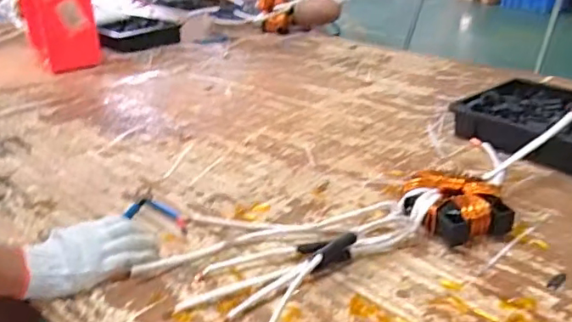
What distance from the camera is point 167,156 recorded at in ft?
3.25

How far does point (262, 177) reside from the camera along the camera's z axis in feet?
2.94

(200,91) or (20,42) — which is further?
(20,42)

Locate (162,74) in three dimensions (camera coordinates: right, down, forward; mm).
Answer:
(-331, -231, 1466)

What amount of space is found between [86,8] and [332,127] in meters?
0.82

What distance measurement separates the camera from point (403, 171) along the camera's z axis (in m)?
0.90

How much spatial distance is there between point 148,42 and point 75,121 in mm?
670

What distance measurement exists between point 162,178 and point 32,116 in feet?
1.51

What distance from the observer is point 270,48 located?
1622 millimetres

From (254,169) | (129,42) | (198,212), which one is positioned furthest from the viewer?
(129,42)

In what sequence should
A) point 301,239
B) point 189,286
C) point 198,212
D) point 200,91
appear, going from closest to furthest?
point 189,286 < point 301,239 < point 198,212 < point 200,91

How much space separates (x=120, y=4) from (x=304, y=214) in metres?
1.76

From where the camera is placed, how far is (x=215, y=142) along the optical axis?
3.399ft

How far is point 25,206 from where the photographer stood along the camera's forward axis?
85.0 centimetres

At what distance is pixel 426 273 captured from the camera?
65.9 centimetres

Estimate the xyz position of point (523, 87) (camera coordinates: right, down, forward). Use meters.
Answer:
(0.488, -0.151, 1.083)

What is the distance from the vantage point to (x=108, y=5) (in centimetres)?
217.0

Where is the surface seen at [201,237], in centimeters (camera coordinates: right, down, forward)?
(-11.7, 10.6, 74.4)

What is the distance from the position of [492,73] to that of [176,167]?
0.82m

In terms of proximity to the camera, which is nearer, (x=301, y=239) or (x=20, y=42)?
(x=301, y=239)

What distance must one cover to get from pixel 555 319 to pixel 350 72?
90.9 cm

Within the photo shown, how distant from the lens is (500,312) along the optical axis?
0.58 meters

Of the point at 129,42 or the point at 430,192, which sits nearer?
the point at 430,192
